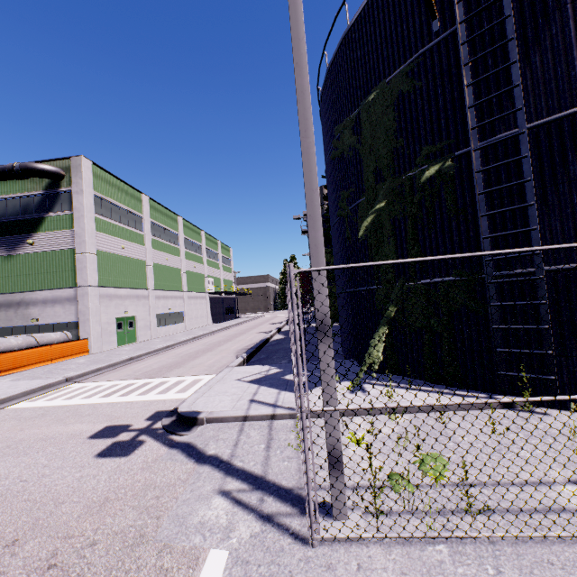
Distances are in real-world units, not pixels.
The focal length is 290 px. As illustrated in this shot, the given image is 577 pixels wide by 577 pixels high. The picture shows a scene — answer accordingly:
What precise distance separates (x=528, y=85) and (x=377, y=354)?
6.92 metres

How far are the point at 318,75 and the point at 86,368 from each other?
2029 centimetres

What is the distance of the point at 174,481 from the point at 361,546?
3.21 meters

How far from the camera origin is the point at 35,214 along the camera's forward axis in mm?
22375

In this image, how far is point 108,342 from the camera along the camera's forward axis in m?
23.4

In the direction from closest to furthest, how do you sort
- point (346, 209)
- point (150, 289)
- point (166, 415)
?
point (166, 415)
point (346, 209)
point (150, 289)

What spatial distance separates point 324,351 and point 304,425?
87 centimetres

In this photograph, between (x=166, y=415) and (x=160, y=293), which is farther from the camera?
(x=160, y=293)

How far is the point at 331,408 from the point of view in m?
3.24

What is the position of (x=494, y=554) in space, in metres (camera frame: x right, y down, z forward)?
(2.09, 2.70, 2.93)

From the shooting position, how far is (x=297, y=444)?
18.0 feet

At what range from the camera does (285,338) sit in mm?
21797

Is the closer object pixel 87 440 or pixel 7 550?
pixel 7 550

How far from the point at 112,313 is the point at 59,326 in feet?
11.6

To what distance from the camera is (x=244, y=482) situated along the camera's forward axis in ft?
14.7

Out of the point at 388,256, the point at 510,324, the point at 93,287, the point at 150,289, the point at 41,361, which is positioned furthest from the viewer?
the point at 150,289

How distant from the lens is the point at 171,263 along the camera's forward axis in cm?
3519

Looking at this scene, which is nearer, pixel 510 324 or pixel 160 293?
pixel 510 324

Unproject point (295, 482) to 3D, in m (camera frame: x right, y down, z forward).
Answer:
(0.10, 2.93, 4.35)

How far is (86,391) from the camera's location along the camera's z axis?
36.8 ft

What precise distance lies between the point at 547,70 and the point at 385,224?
181 inches

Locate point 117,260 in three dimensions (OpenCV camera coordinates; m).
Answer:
(-15.00, -2.49, 25.33)

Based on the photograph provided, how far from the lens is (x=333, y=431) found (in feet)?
11.4
